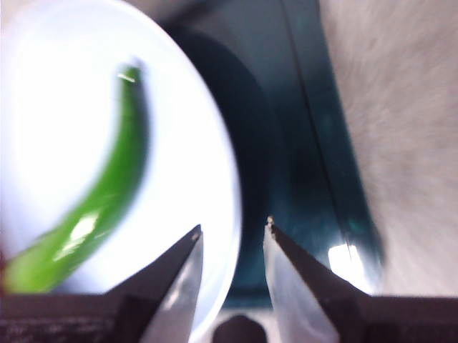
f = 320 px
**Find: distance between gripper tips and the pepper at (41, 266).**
approx 14.4 cm

